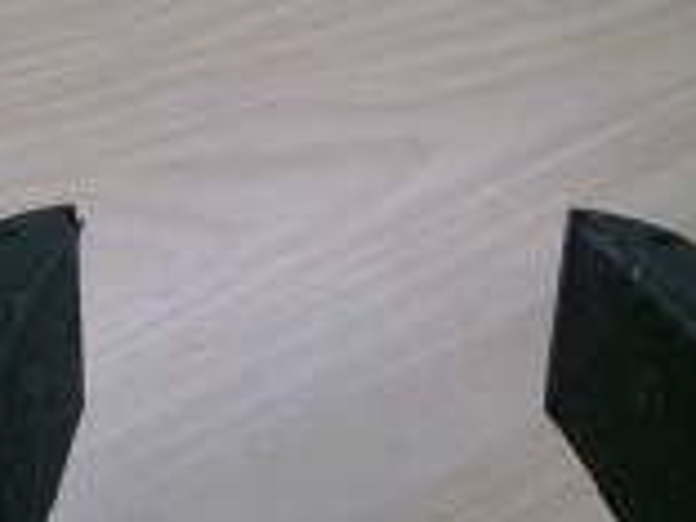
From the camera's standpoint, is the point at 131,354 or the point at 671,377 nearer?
the point at 671,377

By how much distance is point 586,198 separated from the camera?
9.73 inches

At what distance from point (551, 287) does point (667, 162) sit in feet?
0.186

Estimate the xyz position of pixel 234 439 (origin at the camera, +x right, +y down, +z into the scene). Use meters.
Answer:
(-0.023, 0.035, 0.190)

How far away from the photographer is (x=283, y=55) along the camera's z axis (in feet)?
0.843

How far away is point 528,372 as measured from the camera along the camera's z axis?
0.700ft

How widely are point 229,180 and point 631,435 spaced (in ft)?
0.475

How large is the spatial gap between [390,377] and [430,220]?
0.045 meters

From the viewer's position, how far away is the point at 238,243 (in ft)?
0.717

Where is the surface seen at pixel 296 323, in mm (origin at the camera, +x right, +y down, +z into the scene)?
(-12, 14, 209)

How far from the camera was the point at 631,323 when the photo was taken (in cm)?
10.1

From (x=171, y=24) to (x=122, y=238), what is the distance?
0.072 metres

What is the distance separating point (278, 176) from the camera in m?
0.233

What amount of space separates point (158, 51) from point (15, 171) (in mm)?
54

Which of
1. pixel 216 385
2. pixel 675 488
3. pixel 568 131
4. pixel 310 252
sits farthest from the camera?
pixel 568 131

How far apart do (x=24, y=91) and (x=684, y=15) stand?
0.632 ft

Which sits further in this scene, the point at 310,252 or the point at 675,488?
the point at 310,252

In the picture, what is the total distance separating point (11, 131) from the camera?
225 mm

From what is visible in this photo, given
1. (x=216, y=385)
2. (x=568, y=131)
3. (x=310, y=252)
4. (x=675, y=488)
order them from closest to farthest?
(x=675, y=488), (x=216, y=385), (x=310, y=252), (x=568, y=131)

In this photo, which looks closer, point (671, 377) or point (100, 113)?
point (671, 377)

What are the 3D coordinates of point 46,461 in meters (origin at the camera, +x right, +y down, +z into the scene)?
(-0.030, 0.020, 0.093)

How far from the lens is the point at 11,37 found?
0.798 feet

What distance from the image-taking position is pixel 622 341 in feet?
0.336
